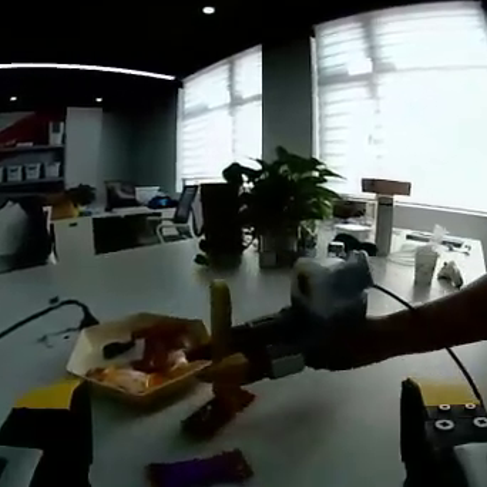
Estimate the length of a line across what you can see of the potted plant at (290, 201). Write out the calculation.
Actual span ≈ 30.7 cm
Edge pixels: (274, 160), (309, 249)
Span in the image = √((309 - 274)² + (249 - 160)²) = 96 px
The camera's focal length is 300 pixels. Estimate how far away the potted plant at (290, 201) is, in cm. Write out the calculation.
Depth = focal length · actual span / span in the image = 300 · 30.7 / 96 = 95.9 cm
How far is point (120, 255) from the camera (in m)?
1.033
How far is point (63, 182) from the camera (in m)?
3.961
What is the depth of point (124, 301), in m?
0.606
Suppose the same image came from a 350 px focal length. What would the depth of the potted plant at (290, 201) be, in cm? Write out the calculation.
Depth = focal length · actual span / span in the image = 350 · 30.7 / 96 = 111.9 cm
